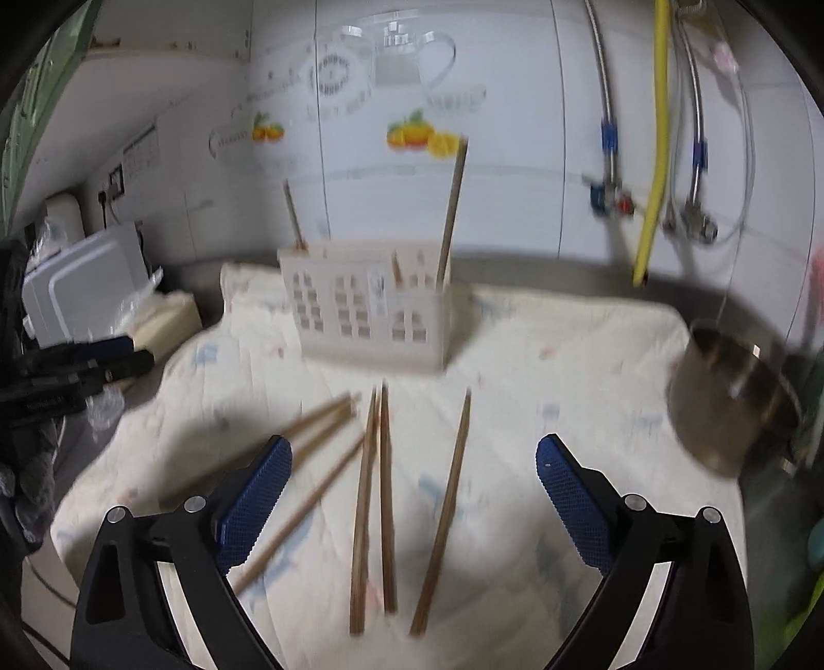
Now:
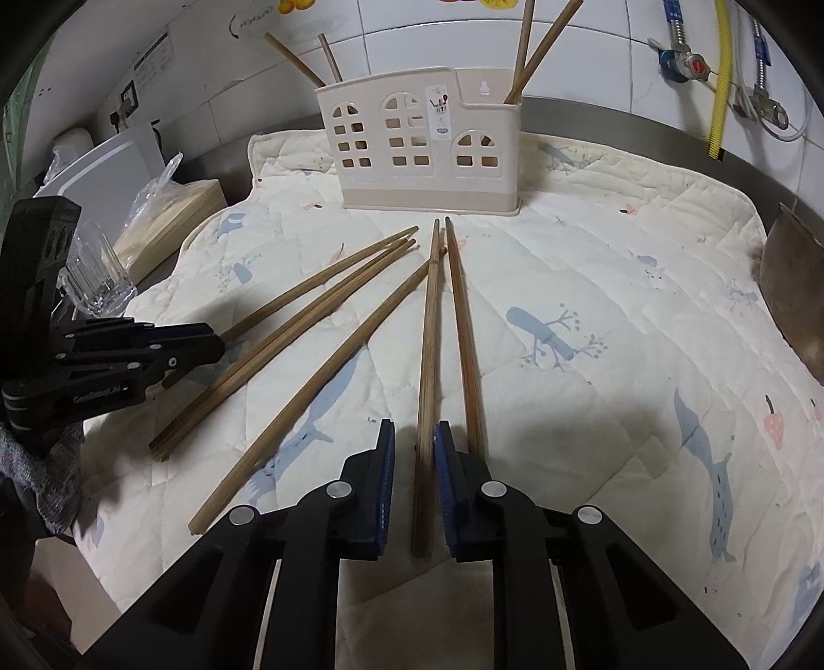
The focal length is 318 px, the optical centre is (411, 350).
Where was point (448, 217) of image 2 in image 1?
[385, 381]
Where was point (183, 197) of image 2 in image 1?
[163, 311]
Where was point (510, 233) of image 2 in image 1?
[433, 398]
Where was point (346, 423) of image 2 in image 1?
[308, 559]
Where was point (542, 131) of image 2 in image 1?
[474, 280]
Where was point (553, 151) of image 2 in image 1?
[482, 302]
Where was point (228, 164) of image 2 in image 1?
[202, 279]
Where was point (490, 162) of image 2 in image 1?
[419, 335]
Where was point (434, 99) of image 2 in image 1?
[374, 283]
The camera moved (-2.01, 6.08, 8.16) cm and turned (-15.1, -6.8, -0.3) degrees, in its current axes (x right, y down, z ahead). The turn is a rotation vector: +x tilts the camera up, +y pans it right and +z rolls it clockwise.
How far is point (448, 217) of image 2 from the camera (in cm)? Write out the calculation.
Same point in image 1: (385, 381)
Lens distortion: too large to triangulate
Estimated depth ≈ 26.3 cm
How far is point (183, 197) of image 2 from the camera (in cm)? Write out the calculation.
Same point in image 1: (163, 311)
Lens distortion: too large to triangulate
Estimated depth ≈ 38.8 cm
